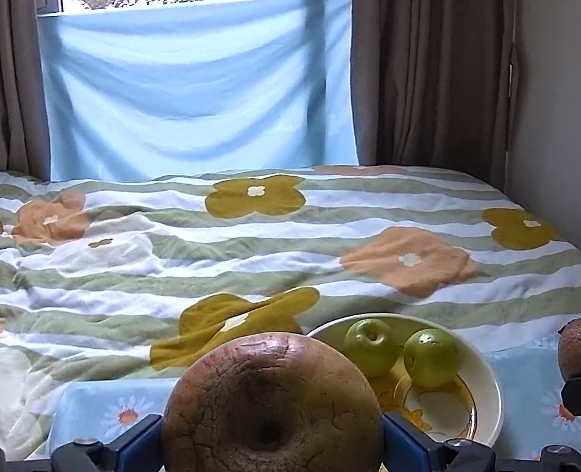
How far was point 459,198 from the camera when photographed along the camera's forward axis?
124.4 centimetres

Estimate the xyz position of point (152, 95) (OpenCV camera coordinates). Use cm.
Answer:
(-47.5, -51.2, 150.9)

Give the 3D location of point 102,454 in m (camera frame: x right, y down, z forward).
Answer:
(-0.046, 0.051, 0.093)

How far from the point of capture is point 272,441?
0.11m

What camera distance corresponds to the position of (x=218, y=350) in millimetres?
130

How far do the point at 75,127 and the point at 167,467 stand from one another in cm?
165.7

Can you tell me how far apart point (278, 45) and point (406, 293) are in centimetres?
105.8

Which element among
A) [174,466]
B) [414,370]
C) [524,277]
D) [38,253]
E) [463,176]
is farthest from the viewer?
[463,176]

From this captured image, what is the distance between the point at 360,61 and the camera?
1419 millimetres

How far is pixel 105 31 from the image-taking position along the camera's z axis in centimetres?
137.9

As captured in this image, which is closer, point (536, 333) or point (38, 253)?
point (536, 333)

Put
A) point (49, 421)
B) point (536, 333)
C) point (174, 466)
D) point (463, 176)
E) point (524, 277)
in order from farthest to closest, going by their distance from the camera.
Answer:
point (463, 176) → point (524, 277) → point (536, 333) → point (49, 421) → point (174, 466)

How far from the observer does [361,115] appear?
5.024 feet

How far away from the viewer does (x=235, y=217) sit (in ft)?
3.69

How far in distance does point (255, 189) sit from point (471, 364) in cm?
91.0

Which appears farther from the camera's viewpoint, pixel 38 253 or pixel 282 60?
pixel 282 60

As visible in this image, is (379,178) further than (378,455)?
Yes

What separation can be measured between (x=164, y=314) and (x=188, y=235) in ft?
0.91

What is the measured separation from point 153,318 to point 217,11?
3.668 ft

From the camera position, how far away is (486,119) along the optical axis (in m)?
1.46

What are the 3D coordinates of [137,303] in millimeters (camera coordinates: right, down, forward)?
(-296, 126, 838)

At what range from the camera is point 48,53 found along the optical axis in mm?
1364

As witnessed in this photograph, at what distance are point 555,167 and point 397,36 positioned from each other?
0.64 meters
